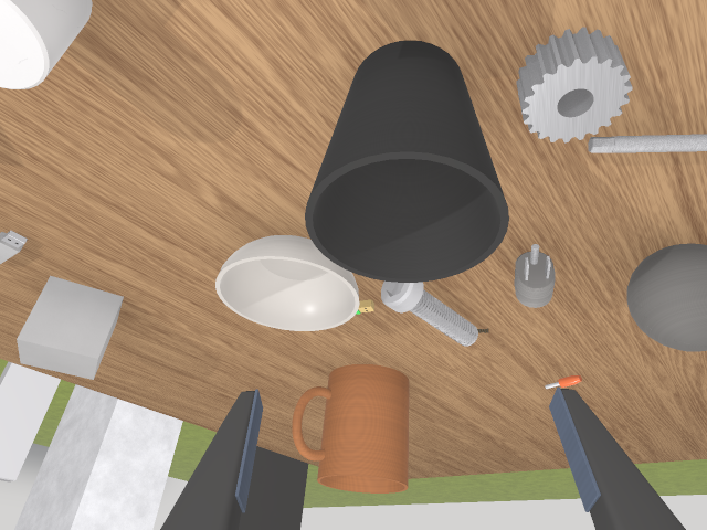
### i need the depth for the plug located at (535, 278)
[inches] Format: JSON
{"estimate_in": 12.2}

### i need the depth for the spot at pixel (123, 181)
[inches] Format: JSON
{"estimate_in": 11.7}

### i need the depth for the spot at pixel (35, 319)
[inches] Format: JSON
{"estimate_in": 15.0}

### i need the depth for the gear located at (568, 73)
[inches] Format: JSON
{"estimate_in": 7.6}

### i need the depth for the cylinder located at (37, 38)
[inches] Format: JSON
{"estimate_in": 6.8}

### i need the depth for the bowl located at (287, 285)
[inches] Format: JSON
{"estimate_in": 14.6}

